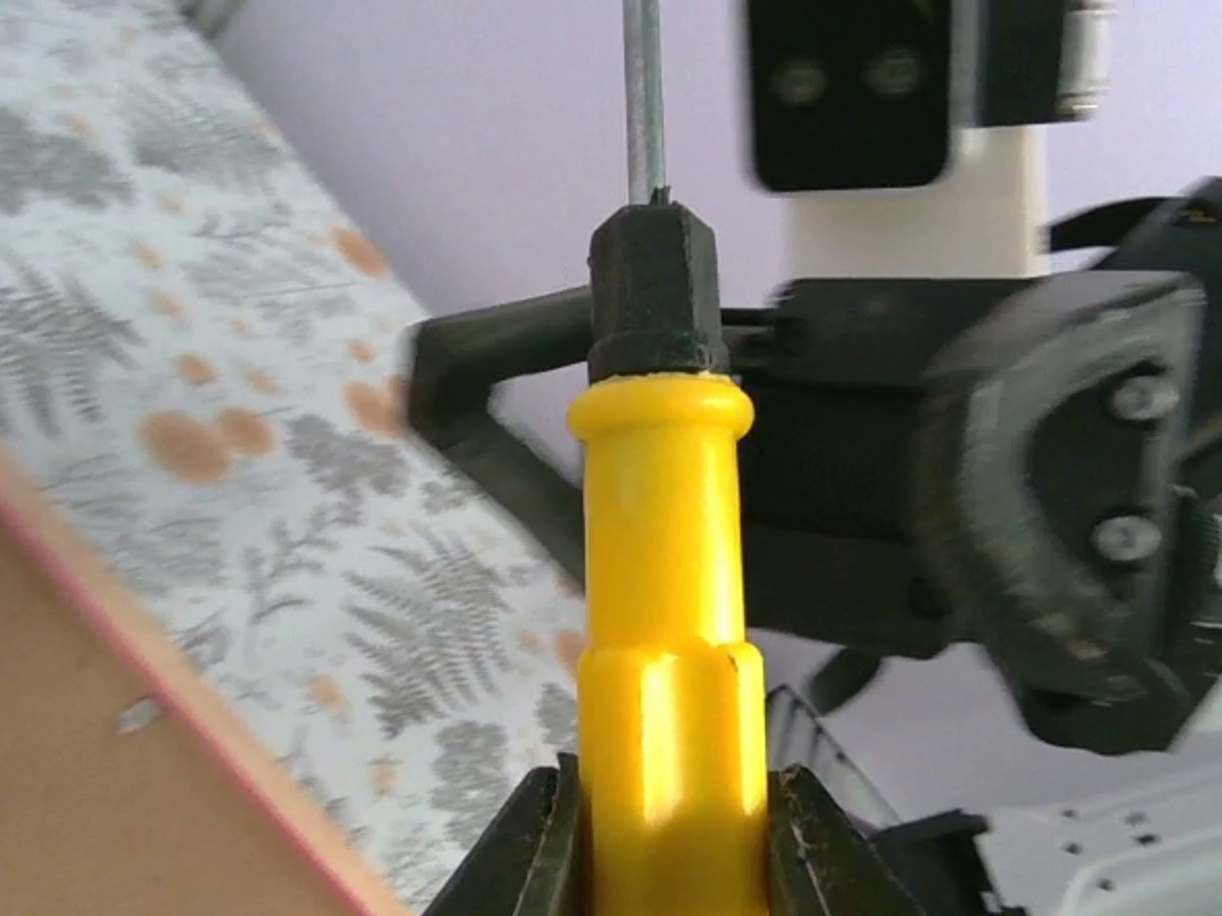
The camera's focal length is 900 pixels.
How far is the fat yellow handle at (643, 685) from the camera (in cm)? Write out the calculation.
True size ~ 1.7 cm
Edge pixels: (577, 688), (763, 681)
Apparent size = sqrt((763 - 577)**2 + (688 - 681)**2) = 186 px
Distance from the camera = focal length * true size / apparent size = 900 * 1.7 / 186 = 8.2 cm
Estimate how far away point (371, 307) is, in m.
0.62
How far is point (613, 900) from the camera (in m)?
0.08
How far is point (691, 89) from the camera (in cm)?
63.3
